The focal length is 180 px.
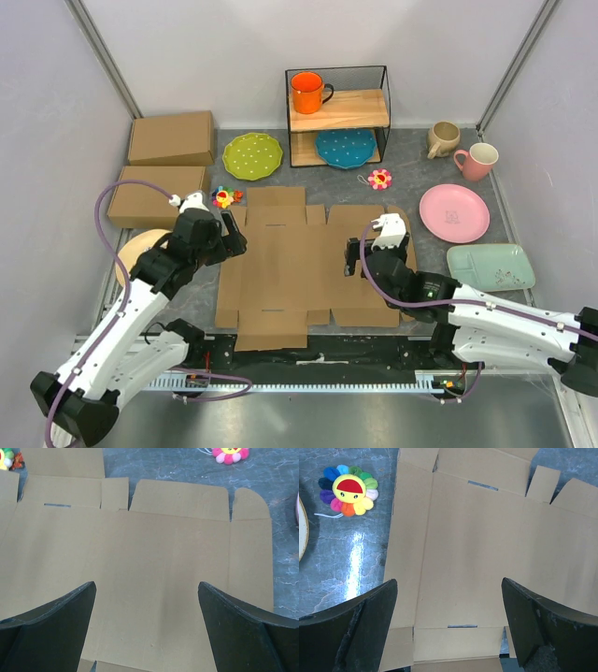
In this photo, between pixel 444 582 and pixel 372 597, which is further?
pixel 444 582

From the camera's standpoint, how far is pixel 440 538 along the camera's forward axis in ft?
1.003

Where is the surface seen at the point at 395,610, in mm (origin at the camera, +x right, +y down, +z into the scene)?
(-90, 81, 294)

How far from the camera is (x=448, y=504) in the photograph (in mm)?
304

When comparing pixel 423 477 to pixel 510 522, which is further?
pixel 510 522

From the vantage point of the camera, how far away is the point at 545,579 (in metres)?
0.387

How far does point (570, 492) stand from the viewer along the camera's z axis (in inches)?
14.99

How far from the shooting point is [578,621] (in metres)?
0.067

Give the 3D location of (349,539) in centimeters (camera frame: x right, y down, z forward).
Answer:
(-14.7, -3.0, 26.3)

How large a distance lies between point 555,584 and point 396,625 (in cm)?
33.9

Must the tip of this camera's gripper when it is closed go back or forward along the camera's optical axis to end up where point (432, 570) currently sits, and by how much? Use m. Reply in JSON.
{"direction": "forward", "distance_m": 0.158}

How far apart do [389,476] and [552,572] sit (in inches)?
14.44

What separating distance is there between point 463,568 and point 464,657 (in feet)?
0.561

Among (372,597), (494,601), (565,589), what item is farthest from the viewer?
(565,589)

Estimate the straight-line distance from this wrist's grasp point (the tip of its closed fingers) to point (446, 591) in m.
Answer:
0.173

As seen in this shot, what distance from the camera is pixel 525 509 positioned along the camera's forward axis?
0.353m

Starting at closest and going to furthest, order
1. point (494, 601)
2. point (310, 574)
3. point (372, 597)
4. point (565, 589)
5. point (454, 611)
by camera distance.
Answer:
point (372, 597) < point (310, 574) < point (454, 611) < point (494, 601) < point (565, 589)

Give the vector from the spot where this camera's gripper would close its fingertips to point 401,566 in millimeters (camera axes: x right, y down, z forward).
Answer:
(-78, -9, 141)

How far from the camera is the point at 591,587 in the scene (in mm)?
439

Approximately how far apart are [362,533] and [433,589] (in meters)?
0.141

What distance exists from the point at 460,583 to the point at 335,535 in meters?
0.208

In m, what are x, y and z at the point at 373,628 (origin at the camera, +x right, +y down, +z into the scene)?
(-0.045, 0.039, 0.105)

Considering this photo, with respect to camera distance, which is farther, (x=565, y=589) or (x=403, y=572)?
(x=565, y=589)

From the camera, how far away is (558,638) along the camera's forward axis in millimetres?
72

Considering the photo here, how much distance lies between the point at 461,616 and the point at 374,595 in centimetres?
24.9

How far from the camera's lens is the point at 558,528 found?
0.385 m

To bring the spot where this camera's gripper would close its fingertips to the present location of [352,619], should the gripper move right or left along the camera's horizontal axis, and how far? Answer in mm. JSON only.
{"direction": "left", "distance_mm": 44}
